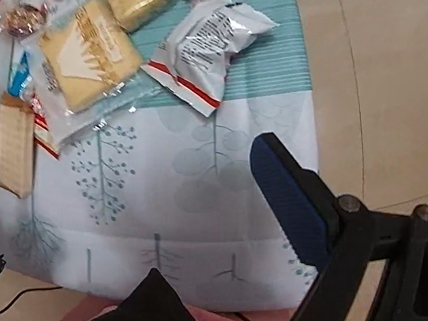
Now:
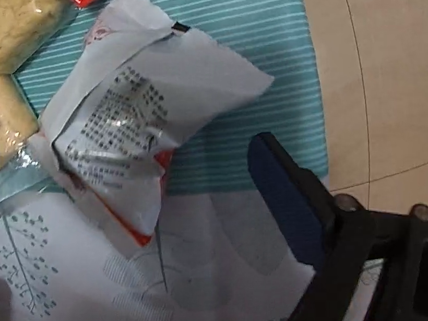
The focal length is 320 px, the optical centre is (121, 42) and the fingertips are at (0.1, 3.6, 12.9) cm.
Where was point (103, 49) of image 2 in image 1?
[203, 6]
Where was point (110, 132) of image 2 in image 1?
[205, 42]
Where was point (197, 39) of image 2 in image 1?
[245, 7]
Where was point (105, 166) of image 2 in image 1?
[201, 59]
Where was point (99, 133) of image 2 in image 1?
[200, 42]
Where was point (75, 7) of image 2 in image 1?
out of view
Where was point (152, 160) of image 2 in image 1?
[224, 57]
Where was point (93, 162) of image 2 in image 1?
[196, 56]
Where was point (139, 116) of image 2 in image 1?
[220, 34]
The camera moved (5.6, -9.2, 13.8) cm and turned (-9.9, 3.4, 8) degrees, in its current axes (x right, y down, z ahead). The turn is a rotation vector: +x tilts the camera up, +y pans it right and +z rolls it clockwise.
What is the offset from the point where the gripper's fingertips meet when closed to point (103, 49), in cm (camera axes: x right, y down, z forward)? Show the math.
In image 1: (203, 6)
Lens distortion: small
With the camera's turn undone = (203, 6) rotated by (9.9, -3.4, -8) degrees = (176, -61)
Shift in y = -61 - 49 = -110 px
Pixels from centre = -61 - 42 = -103 px
Depth = (focal length * move down - pixels from centre * move ahead) / shift = (320 * (-9.2) - (-103) * 13.8) / (-110) = (-2944 - (-1421.4)) / (-110) = -1522.6 / (-110) = 13.8 cm
Right of the camera = (x - centre x) * depth / focal length = (103 - 121) * 13.8 / 320 = -0.8 cm
Down from the camera = (y - centre y) * depth / focal length = (49 - 42) * 13.8 / 320 = 0.3 cm
From the fingertips = (right, down, depth) - fingertips = (-0.8, 0.3, 13.8) - (0.1, 3.6, 12.9) = (-0.9, -3.3, 0.9) cm
Would the fingertips close on that exact spot? no
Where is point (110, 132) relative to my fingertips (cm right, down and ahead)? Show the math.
In image 1: (205, 42)
Lens distortion: small
With the camera's turn undone = (205, 42) rotated by (9.9, -3.4, -8) degrees = (182, -24)
Shift in y = -24 - 132 = -156 px
Pixels from centre = -24 - 42 = -66 px
Depth = (focal length * move down - pixels from centre * move ahead) / shift = (320 * (-9.2) - (-66) * 13.8) / (-156) = (-2944 - (-910.8)) / (-156) = -2033.2 / (-156) = 13.0 cm
Right of the camera: about -0.5 cm
Down from the camera: about 3.8 cm
From the fingertips = (right, down, depth) - fingertips = (-0.5, 3.8, 13.0) - (0.1, 3.6, 12.9) = (-0.6, 0.2, 0.1) cm
Would the fingertips close on that exact spot? yes
